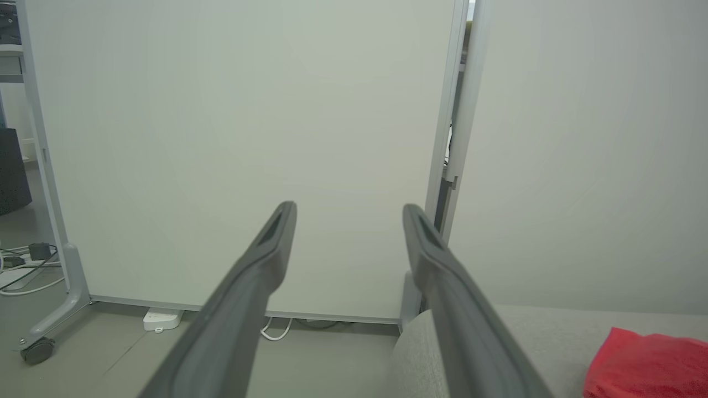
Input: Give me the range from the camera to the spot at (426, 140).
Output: 62.8 cm from the camera.
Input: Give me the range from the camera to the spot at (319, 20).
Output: 56.1 cm from the camera.
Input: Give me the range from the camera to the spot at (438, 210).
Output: 68.6 cm from the camera.
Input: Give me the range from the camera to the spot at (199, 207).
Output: 68.6 cm from the camera.
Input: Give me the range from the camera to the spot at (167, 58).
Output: 58.7 cm from the camera.
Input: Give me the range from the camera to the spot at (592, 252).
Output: 70.2 cm from the camera.
